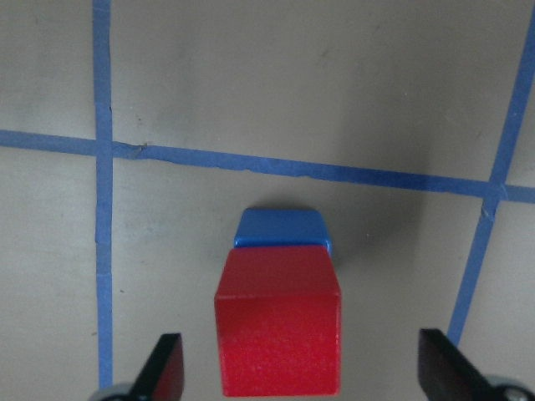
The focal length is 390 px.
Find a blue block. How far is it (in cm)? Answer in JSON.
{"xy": [264, 227], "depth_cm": 20.9}
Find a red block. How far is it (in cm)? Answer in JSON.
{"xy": [277, 296], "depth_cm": 15.3}
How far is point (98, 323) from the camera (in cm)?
26.5
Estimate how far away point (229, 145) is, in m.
0.230
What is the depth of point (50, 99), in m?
0.224
